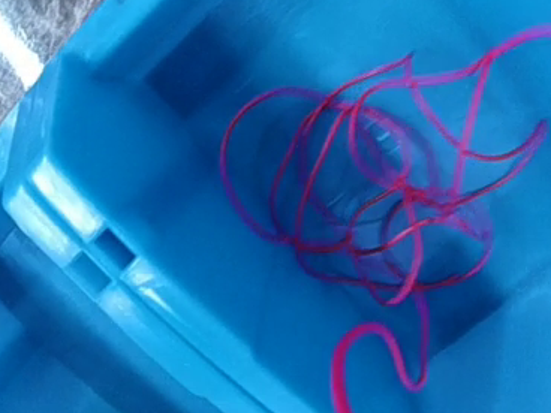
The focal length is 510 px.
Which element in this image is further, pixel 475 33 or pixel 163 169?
pixel 475 33

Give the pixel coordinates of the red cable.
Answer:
(372, 195)

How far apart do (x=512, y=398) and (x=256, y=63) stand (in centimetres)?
18.2

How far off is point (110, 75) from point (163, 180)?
0.05m

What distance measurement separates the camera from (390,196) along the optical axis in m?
0.23

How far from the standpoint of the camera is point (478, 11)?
18.5 centimetres

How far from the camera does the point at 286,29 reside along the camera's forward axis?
0.702 feet

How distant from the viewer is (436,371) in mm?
243

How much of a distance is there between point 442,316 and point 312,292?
81 millimetres

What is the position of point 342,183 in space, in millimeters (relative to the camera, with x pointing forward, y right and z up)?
(232, 30, 11)

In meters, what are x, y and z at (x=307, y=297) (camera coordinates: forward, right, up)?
(0.204, 0.013, -0.036)

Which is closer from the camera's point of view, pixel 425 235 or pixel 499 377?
pixel 499 377

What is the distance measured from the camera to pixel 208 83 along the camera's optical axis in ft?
0.73

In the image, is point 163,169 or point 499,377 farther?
point 499,377

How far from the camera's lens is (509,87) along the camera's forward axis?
213 millimetres

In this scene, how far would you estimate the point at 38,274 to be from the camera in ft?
0.83

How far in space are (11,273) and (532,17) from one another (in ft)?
0.89

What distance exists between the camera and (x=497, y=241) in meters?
0.24
